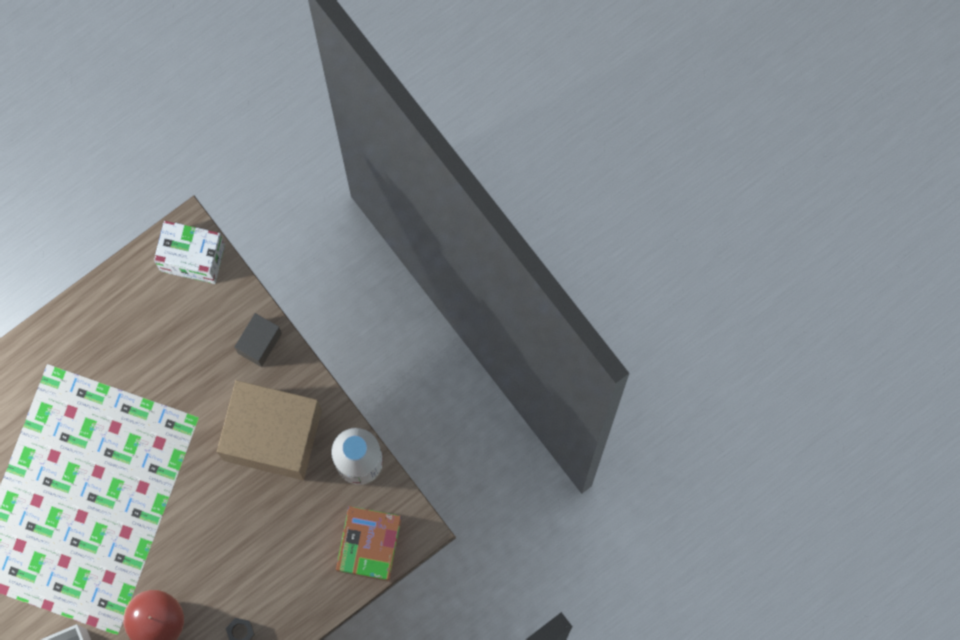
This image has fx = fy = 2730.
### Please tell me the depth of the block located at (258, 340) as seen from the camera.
Around 11.5 feet.

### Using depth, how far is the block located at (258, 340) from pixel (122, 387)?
About 0.6 feet.

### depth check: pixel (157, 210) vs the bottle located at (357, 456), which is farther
I think pixel (157, 210).

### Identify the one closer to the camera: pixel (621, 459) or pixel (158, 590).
Pixel (158, 590).

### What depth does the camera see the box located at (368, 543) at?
It's 11.4 feet away.

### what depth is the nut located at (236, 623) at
Estimated at 11.4 feet.

